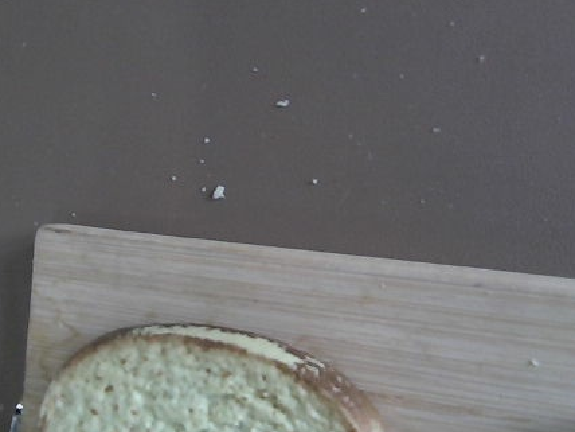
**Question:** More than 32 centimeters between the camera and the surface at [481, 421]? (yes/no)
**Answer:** No.

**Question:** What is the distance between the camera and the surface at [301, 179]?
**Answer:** 20.7 centimeters.

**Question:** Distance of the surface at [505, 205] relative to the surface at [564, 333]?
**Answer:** 4.2 centimeters.

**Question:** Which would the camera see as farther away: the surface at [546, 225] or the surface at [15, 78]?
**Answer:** The surface at [15, 78].

